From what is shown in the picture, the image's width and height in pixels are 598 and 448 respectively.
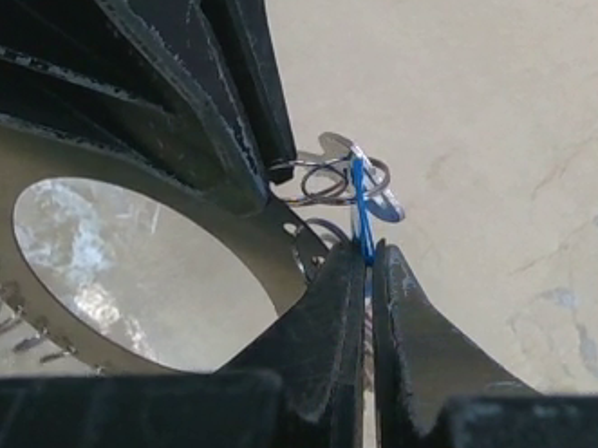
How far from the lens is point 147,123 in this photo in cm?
13.7

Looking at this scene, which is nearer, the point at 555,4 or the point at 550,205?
the point at 550,205

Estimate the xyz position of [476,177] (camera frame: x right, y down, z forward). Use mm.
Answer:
(116, -30, 458)

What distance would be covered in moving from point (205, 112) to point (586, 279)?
409 mm

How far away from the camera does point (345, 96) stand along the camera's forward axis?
17.25 inches

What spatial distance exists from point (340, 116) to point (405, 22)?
8.9 centimetres

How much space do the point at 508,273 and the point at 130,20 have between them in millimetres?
390

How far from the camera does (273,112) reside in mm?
141

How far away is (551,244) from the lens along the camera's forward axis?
0.467m

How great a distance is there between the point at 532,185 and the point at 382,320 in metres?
0.399

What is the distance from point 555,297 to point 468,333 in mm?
73

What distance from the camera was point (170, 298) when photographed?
0.378 m

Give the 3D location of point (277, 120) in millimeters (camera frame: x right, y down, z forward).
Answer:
(-4, -21, 143)

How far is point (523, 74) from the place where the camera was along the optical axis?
491mm

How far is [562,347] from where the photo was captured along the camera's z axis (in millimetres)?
452

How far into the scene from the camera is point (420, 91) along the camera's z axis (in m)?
0.458

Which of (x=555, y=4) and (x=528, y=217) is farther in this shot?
(x=555, y=4)

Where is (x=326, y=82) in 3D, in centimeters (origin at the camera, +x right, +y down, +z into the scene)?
(1.7, -8.8, 43.5)

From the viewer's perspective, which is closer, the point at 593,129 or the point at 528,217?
the point at 528,217

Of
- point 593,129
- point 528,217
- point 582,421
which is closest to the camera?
point 582,421

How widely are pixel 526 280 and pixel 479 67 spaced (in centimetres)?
15.0

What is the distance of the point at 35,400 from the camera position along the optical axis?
3.6 cm

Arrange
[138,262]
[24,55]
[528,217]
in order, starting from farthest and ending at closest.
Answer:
1. [528,217]
2. [138,262]
3. [24,55]
